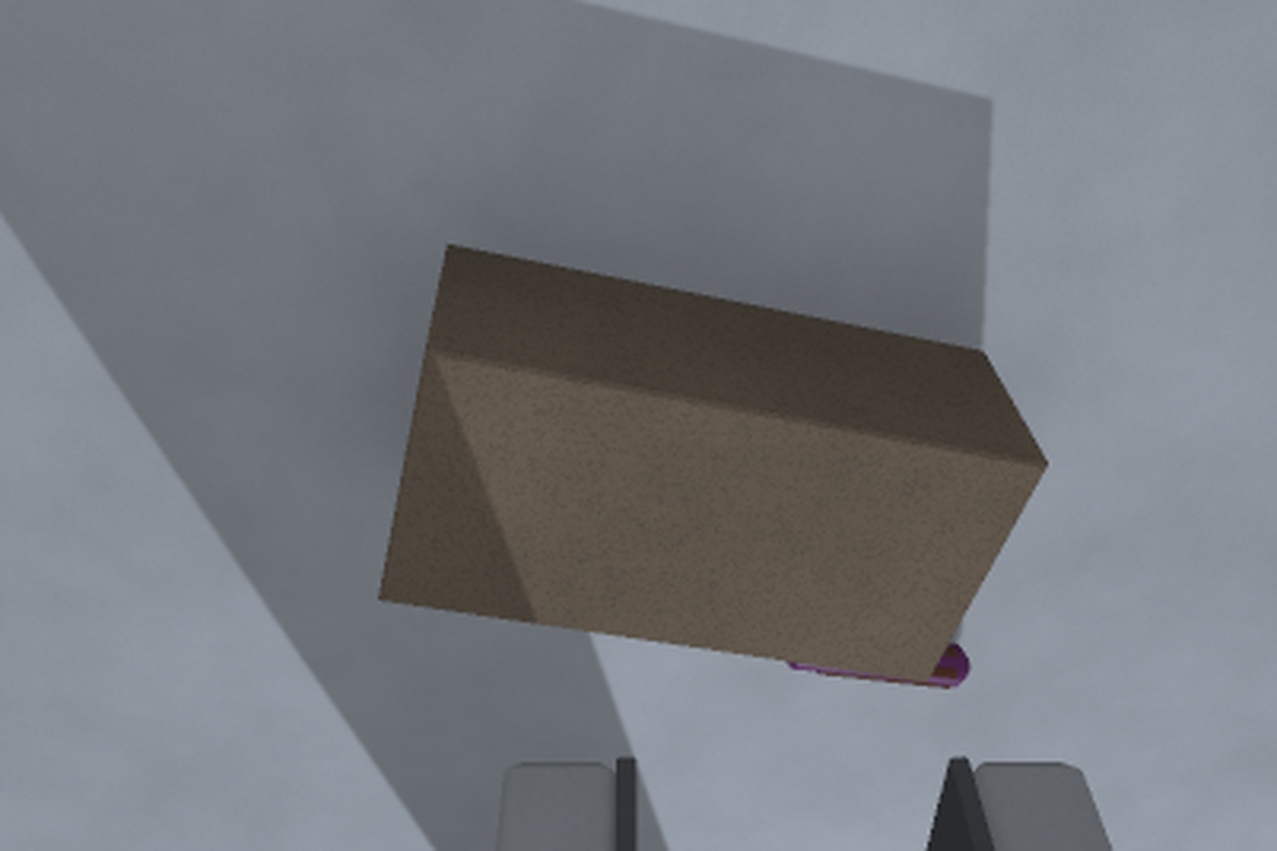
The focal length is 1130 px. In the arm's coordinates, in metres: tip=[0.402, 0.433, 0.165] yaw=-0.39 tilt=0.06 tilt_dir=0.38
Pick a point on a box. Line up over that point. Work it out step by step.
Box: pixel (700, 471)
Spot straight below the gripper: (681, 235)
Gap right in the picture: about 0.001 m
Gap up in the picture: about -0.030 m
Picture right, in the arm's axes = (cos(yaw), sin(yaw)) = (cos(-0.39), sin(-0.39)) = (0.925, -0.380)
Picture up, in the arm's axes = (-sin(yaw), cos(yaw)) = (0.380, 0.925)
Move = gap right * picture right + gap up * picture up = 0.001 * (0.925, -0.380) + (-0.030) * (0.380, 0.925) = (-0.010, -0.028) m
New position = tip + move = (0.402, 0.433) + (-0.010, -0.028) = (0.392, 0.405) m
Distance to move = sqrt((-0.010)^2 + (-0.028)^2) = 0.030 m
Lined up already (within 0.02 m)? 0.030 >= 0.02, so no
